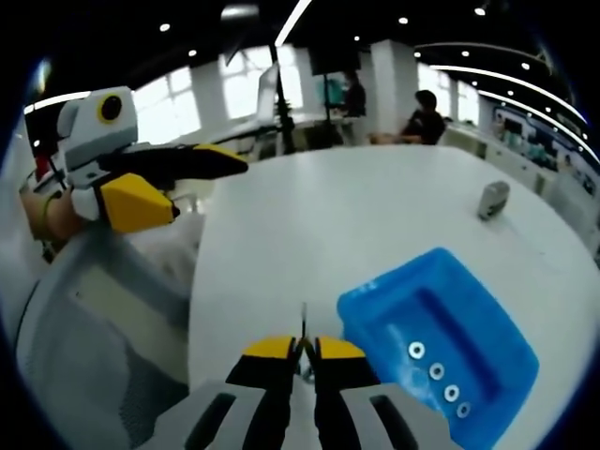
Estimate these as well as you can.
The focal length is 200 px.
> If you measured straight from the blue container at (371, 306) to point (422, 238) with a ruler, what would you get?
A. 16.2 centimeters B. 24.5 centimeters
A
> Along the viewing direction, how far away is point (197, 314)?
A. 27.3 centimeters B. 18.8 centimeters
B
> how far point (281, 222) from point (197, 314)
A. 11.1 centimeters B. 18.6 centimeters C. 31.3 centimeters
B
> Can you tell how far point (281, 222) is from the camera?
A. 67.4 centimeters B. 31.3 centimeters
B
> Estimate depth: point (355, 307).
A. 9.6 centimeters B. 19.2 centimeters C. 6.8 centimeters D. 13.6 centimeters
D
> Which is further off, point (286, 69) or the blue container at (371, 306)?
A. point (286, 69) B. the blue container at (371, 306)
A
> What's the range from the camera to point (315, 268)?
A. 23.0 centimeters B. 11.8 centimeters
A
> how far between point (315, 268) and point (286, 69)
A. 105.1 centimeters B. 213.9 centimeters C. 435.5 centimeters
C
